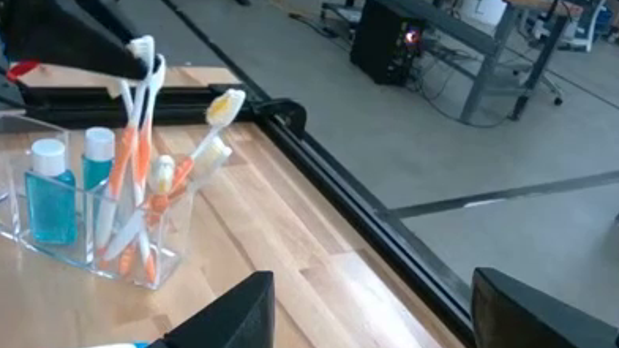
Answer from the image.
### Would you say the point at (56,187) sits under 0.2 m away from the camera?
No.

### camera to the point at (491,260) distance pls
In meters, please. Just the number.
2.111

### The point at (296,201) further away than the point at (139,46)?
Yes.

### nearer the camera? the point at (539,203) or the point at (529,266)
point at (529,266)

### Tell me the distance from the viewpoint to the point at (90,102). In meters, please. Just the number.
0.649

